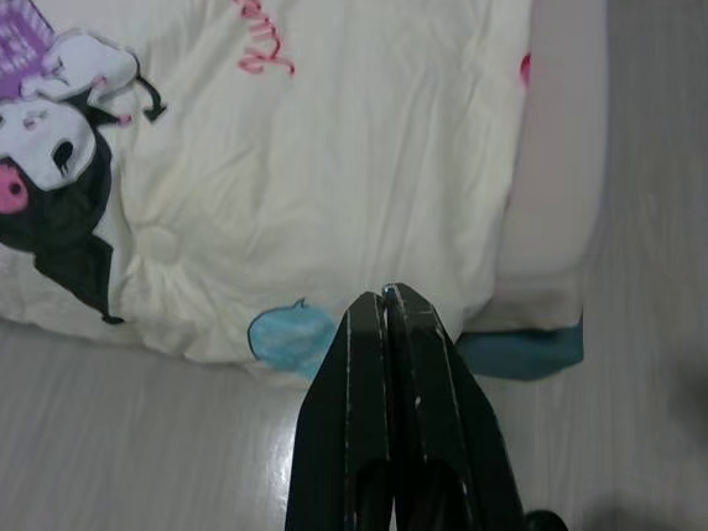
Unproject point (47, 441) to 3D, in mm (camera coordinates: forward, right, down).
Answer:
(755, -455, 261)

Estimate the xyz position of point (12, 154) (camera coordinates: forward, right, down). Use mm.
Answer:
(388, -264, -86)

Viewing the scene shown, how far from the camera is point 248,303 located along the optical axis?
0.412 meters

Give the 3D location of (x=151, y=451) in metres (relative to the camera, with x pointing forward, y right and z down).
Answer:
(0.742, -0.295, 0.271)

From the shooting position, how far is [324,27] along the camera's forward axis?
438 mm

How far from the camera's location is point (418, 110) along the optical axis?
41.1cm

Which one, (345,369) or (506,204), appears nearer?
(345,369)

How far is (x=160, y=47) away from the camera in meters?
0.419

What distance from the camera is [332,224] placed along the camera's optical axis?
385mm

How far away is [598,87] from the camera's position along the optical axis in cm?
46.5

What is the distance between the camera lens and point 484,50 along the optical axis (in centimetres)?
43.6

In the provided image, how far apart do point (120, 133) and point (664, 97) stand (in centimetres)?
86.4

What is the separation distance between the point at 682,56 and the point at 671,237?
32.8cm

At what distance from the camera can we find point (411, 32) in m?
0.437

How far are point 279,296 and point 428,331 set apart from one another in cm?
32.8

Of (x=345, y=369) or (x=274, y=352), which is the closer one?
(x=345, y=369)

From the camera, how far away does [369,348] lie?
0.273 feet

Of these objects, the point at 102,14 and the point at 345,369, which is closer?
the point at 345,369

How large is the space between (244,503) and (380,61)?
0.607 m

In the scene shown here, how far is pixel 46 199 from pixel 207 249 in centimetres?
13.0

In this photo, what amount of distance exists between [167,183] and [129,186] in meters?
0.030
